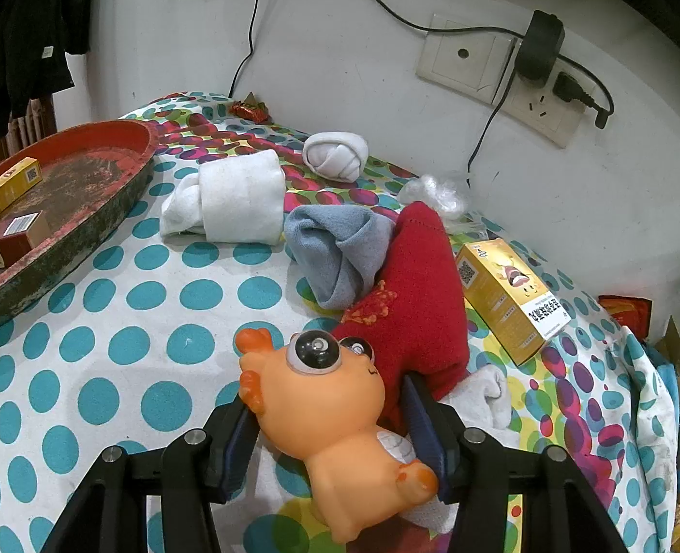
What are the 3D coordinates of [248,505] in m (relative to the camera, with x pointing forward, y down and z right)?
(0.084, 0.085, -0.034)

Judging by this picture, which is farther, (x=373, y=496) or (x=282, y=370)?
(x=282, y=370)

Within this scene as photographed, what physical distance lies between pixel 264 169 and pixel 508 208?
0.249 meters

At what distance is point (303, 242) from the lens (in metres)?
0.124

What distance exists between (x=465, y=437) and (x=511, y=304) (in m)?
0.117

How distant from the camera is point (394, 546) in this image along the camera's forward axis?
79mm

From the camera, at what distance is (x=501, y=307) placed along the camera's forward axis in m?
0.166

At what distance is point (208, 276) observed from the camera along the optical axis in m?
0.160

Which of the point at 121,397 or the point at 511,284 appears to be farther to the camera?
the point at 511,284

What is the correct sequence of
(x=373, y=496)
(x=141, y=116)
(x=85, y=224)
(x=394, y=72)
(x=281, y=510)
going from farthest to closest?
(x=141, y=116)
(x=394, y=72)
(x=85, y=224)
(x=281, y=510)
(x=373, y=496)

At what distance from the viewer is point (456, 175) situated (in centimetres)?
29.2

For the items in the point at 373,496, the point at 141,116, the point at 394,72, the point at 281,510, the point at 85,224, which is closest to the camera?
the point at 373,496

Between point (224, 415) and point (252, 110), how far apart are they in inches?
16.16

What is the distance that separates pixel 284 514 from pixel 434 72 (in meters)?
0.355

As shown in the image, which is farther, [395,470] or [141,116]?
[141,116]

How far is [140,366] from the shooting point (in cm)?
11.2

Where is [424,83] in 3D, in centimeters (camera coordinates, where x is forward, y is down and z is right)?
(25.5, -20.3, 8.8)

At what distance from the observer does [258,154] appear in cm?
16.6

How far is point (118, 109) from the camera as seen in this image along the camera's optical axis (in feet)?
2.010

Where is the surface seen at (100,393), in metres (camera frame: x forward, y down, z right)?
(0.096, 0.051, -0.111)

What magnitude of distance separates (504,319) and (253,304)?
15.0 centimetres

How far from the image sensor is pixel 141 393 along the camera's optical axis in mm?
104

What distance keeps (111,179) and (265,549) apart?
0.315 metres
